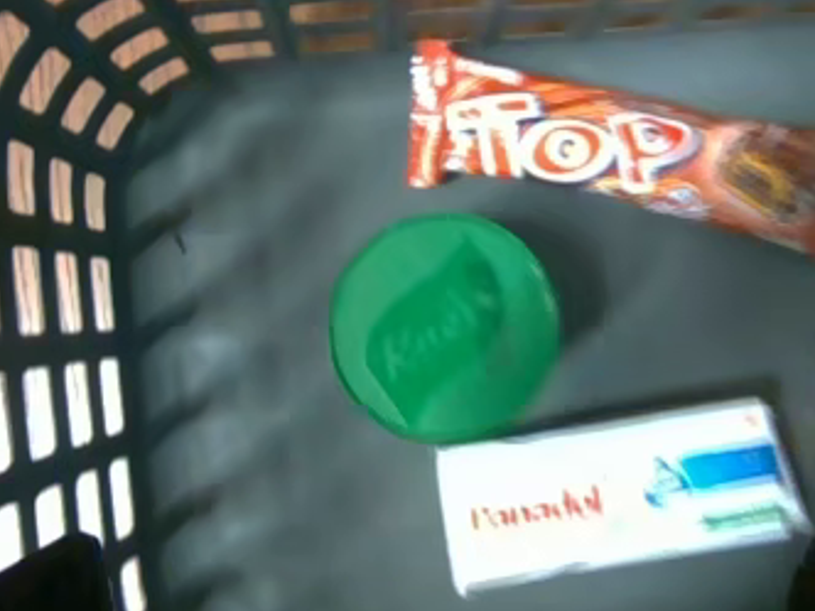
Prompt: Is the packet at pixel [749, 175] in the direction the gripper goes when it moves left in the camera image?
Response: no

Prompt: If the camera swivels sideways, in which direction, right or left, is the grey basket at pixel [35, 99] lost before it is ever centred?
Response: right

